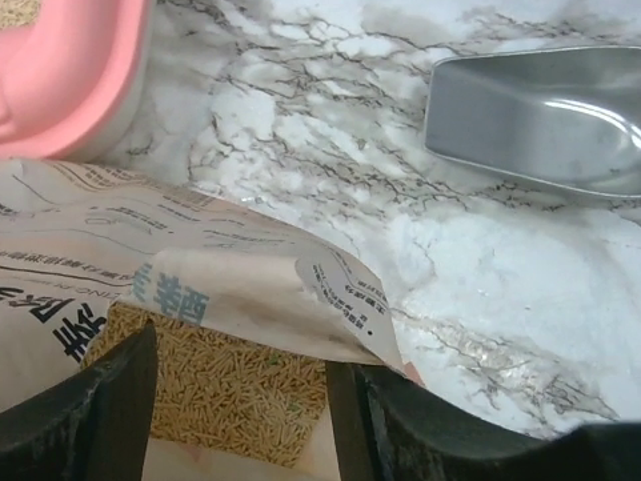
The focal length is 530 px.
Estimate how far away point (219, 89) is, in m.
0.328
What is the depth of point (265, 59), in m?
0.327
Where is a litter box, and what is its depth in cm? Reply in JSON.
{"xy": [49, 87], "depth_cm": 23.5}
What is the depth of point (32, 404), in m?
0.094
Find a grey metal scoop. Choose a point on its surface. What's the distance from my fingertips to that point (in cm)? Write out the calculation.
Where the fingertips would meet: at (240, 342), depth: about 14.9 cm
Grey metal scoop: at (580, 120), depth: about 29.9 cm
Forward = object depth - fingertip depth = 29.9 - 14.9 = 15.0 cm
Right of the fingertips: about 19.0 cm
Down from the fingertips: about -10.8 cm
Straight-line distance = sqrt(forward^2 + right^2 + down^2) = sqrt(15.0^2 + 19.0^2 + (-10.8)^2) = 26.5 cm
